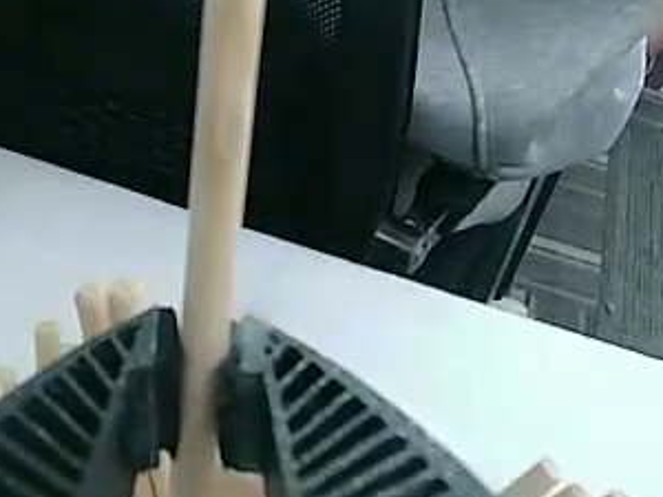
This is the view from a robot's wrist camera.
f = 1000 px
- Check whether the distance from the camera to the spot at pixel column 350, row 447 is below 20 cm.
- Yep
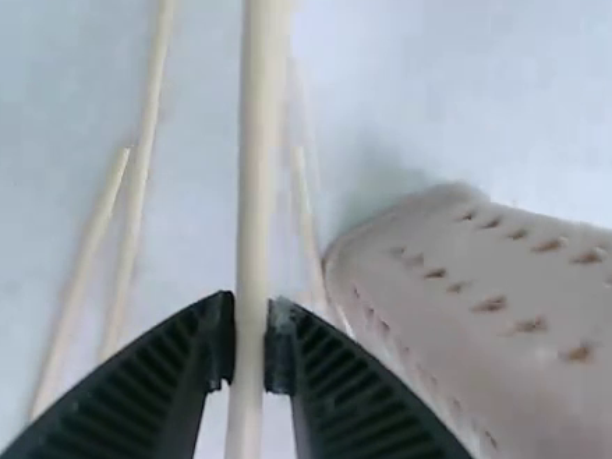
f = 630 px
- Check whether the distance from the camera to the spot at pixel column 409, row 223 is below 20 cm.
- Nope
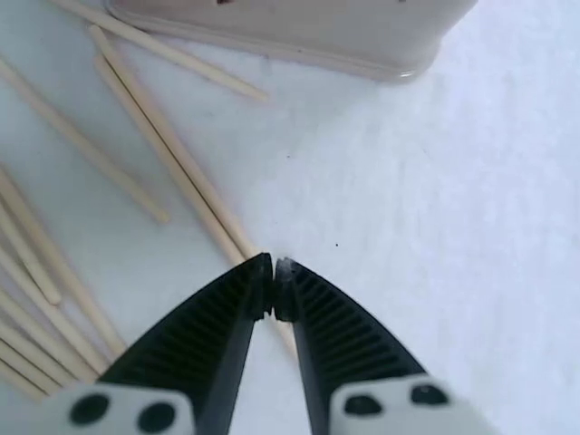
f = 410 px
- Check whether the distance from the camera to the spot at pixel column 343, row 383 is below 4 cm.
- Nope
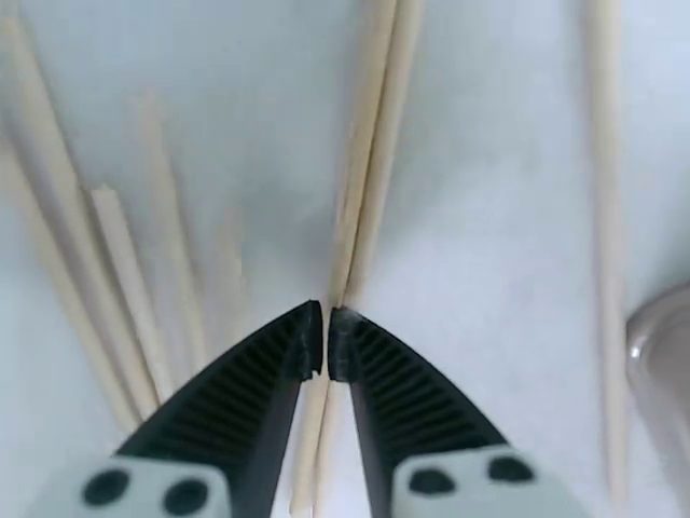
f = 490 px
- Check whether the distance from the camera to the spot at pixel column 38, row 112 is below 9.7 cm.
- Nope
